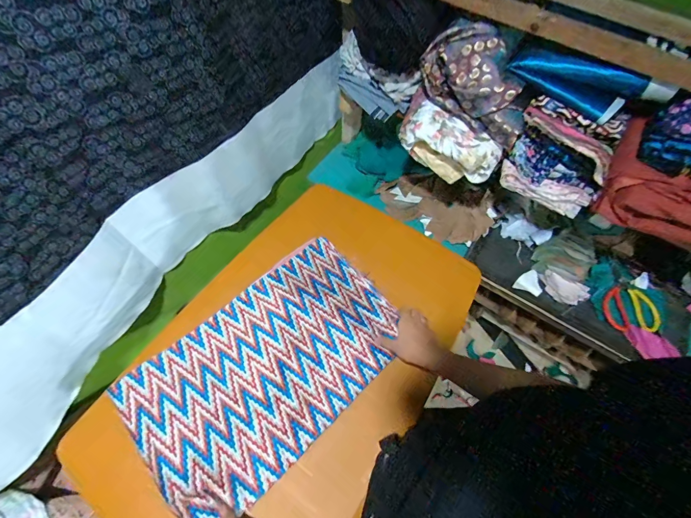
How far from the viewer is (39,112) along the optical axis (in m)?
0.424

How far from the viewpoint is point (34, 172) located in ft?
1.467

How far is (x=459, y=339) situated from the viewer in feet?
4.635

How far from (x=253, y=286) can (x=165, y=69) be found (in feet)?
1.325

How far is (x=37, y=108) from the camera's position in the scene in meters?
0.420

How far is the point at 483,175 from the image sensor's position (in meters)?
0.651

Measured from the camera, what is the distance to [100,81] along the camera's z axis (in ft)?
1.504

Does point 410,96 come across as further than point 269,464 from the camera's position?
Yes

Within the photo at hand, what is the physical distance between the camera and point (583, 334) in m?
0.780

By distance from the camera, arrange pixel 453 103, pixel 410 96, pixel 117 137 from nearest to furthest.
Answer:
pixel 117 137, pixel 453 103, pixel 410 96

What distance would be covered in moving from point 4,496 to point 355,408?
0.691 m

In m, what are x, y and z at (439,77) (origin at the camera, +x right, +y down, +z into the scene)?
(0.174, -0.336, 0.594)

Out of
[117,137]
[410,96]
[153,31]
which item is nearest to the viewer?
[153,31]

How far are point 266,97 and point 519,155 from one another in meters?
0.553

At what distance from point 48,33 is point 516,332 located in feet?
4.618

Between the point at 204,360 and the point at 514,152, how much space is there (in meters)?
0.720

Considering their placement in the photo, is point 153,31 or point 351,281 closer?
point 153,31

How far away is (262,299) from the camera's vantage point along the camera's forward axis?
65.5cm

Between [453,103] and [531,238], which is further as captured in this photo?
[531,238]

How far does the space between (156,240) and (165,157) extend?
0.672 ft

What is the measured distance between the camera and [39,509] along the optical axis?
1.937ft

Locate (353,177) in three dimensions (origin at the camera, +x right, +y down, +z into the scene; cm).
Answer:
(2.6, -25.9, 101.5)

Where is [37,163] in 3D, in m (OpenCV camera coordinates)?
(-0.428, -0.133, 0.446)
